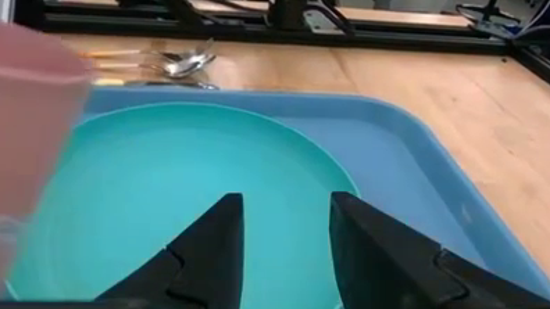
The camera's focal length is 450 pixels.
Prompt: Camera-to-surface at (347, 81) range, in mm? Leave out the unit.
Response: 577

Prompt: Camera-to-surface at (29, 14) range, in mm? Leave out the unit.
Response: 557

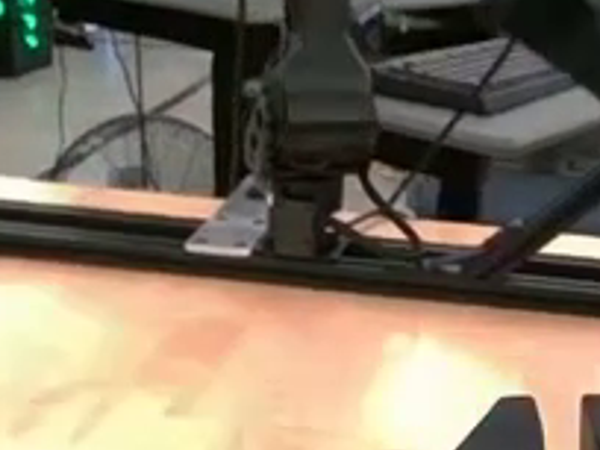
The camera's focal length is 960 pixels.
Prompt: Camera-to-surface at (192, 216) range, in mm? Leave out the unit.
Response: 865

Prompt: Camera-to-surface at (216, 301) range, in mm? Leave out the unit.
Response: 720

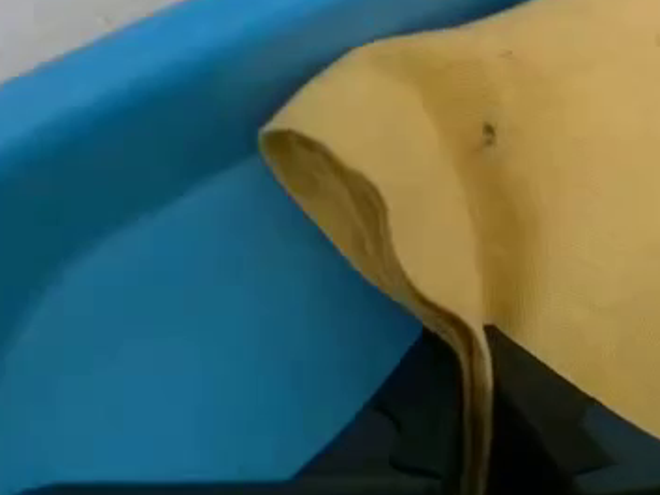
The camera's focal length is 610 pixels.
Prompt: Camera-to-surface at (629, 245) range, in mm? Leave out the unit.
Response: 119

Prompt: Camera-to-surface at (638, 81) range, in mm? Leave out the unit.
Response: 122

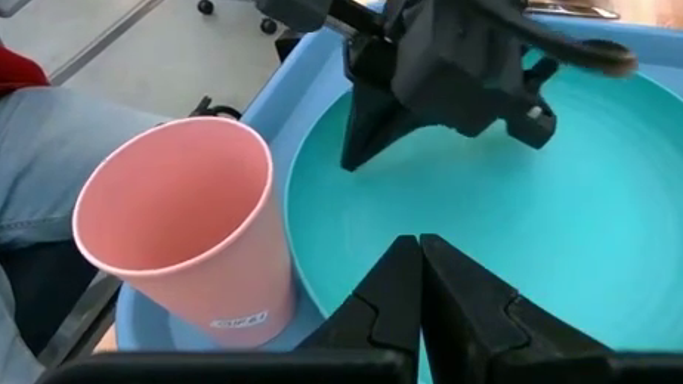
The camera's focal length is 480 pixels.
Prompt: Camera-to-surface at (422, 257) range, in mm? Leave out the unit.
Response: 92

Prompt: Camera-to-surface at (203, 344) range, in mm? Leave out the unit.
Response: 264

